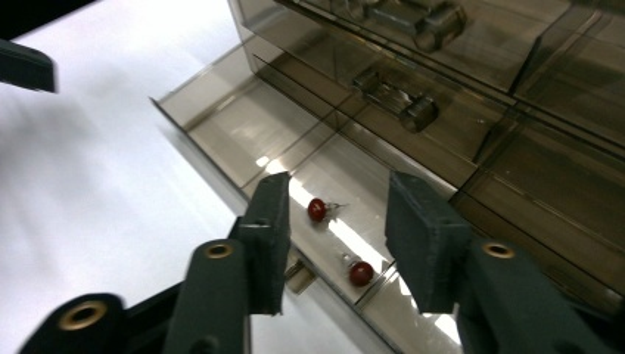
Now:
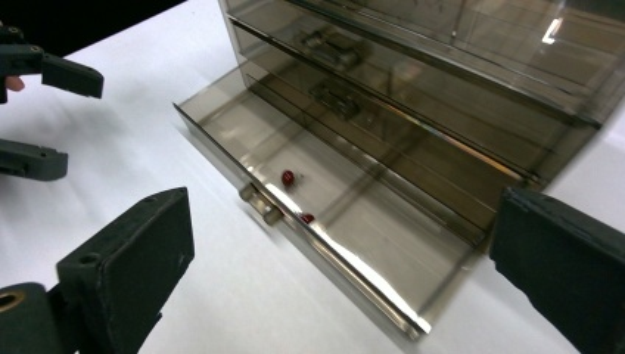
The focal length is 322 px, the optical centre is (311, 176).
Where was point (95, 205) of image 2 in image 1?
[47, 244]
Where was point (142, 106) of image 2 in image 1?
[117, 100]
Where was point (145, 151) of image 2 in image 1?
[118, 163]
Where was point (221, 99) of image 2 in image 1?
[220, 89]
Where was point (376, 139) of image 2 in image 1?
[463, 159]
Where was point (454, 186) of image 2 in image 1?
[622, 251]
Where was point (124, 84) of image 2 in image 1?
[96, 71]
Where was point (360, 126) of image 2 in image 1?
[437, 139]
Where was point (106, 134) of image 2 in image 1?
[70, 140]
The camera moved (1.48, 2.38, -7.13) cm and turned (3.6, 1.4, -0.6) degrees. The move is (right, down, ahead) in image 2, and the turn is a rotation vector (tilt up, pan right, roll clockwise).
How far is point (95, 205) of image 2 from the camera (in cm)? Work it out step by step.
In image 1: (47, 244)
Lens distortion: small
Corrected for the turn = (47, 244) rotated by (-3.6, -1.4, 0.6) degrees = (28, 264)
Shift in x = 28 - 95 = -67 px
Pixels from centre = 28 - 311 = -283 px
Depth = (focal length · move right - pixels from centre · move ahead) / shift = (322 · 1.48 - (-283) · (-7.13)) / (-67) = (476.56 - 2017.79) / (-67) = -1541.23 / (-67) = 23.0 cm
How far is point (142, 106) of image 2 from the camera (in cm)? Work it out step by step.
In image 1: (117, 100)
Lens distortion: small
Corrected for the turn = (117, 100) rotated by (-3.6, -1.4, 0.6) degrees = (109, 118)
Shift in x = 109 - 142 = -33 px
Pixels from centre = 109 - 311 = -202 px
Depth = (focal length · move right - pixels from centre · move ahead) / shift = (322 · 1.48 - (-202) · (-7.13)) / (-33) = (476.56 - 1440.26) / (-33) = -963.7 / (-33) = 29.2 cm
